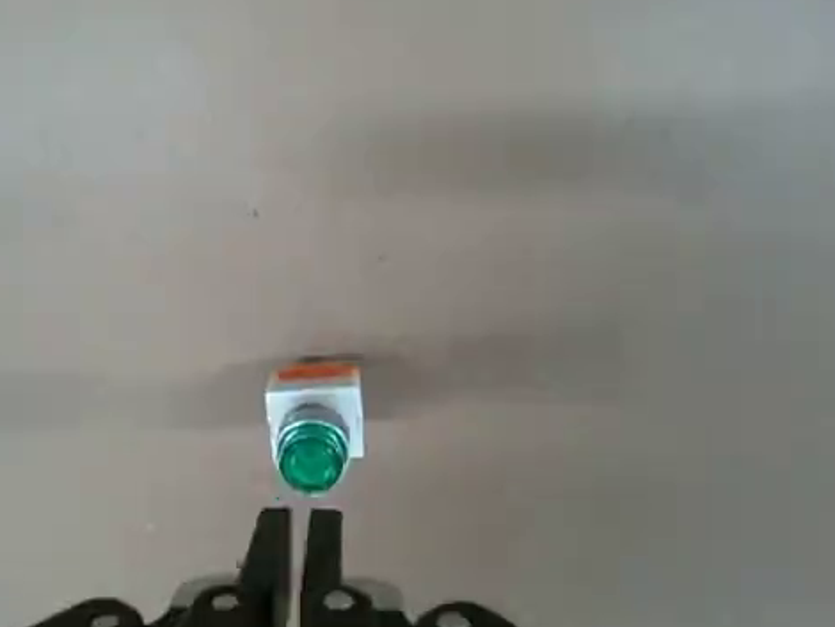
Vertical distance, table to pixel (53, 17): 0mm
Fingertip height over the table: 159mm
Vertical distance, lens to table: 294mm
